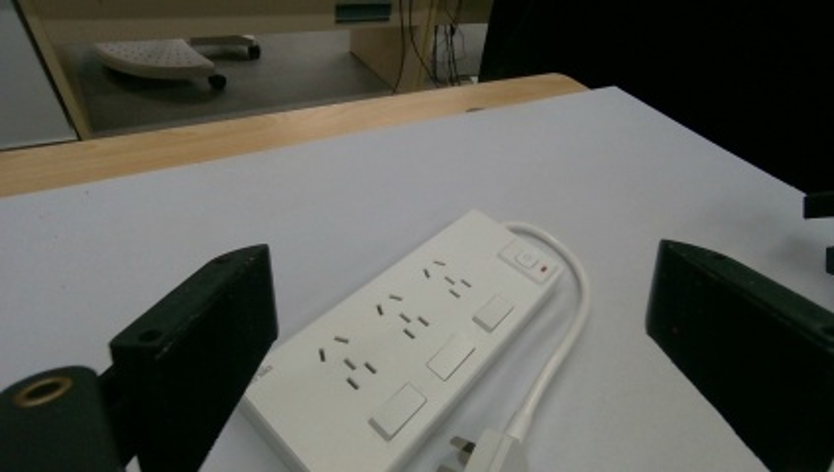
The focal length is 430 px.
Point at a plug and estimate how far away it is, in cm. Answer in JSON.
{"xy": [482, 453], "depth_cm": 19.7}
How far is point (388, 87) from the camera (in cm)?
187.1
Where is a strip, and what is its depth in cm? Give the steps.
Position in the image: (404, 345)
Endpoints: (356, 292), (457, 393)
Size in pixels = √((457 - 356)² + (393 - 292)²) = 143 px
Actual size ≈ 8.4 cm
Depth = focal length · actual size / size in pixels = 430 · 8.4 / 143 = 25.3 cm
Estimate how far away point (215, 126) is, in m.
0.44
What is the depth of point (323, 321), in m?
0.24
